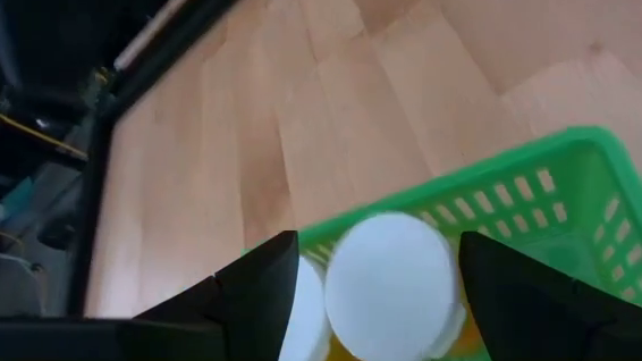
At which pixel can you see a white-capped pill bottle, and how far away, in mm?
[390,288], 106 mm

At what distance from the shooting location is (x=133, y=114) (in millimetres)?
499

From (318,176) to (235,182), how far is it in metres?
0.088

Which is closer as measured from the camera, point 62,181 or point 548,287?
point 548,287

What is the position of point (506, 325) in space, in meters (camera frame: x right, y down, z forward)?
(0.040, 0.031, 0.077)

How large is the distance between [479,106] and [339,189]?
0.092 meters

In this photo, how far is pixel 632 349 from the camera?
47 mm

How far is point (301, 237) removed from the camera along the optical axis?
15.8cm

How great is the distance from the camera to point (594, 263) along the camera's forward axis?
0.132 m

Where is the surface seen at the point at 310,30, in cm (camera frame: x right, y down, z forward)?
(-0.9, -12.7, 31.1)

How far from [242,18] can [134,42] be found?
23.8cm

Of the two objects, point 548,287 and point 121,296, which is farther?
point 121,296

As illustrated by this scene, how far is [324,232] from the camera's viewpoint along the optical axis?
5.99 inches

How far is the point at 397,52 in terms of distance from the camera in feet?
0.783

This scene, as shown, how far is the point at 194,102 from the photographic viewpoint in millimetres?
396

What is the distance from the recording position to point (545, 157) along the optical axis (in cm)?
11.1

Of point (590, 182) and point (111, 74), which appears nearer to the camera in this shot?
point (590, 182)

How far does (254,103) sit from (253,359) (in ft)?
0.898
